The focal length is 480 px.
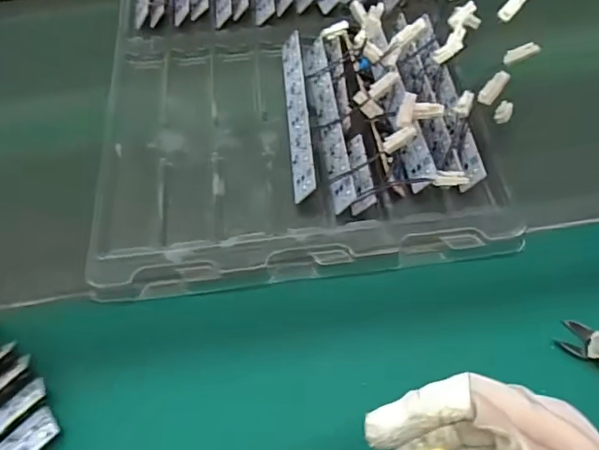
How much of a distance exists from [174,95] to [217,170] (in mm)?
107

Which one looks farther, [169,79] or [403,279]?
[169,79]

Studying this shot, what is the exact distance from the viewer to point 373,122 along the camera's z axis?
39.8 cm

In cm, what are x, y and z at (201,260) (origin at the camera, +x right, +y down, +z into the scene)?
(-7.0, 2.6, 34.6)

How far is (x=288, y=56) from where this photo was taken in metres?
0.460

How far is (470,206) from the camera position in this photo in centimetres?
37.8

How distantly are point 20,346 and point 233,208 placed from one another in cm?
17.4

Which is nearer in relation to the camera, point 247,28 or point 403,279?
point 403,279

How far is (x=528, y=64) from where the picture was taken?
50.0cm

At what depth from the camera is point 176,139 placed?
424mm

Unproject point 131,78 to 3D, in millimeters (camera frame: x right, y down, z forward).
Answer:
(-159, -138, 458)

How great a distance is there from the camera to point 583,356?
0.313 meters

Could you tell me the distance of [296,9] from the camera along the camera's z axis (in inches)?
19.65

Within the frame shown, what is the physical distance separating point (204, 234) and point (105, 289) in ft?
0.268

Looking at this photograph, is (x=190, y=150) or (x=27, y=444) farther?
(x=190, y=150)

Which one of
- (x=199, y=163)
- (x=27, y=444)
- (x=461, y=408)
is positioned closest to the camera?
(x=461, y=408)

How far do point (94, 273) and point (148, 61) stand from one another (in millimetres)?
229

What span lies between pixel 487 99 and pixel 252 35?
24.3 centimetres

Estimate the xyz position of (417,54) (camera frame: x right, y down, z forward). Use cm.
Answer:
(10.6, -15.3, 43.5)

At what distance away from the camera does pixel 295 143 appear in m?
0.404

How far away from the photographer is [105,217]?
372 millimetres

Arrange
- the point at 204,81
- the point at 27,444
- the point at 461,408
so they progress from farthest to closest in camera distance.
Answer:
the point at 204,81 > the point at 27,444 > the point at 461,408

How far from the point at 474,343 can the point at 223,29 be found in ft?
1.246
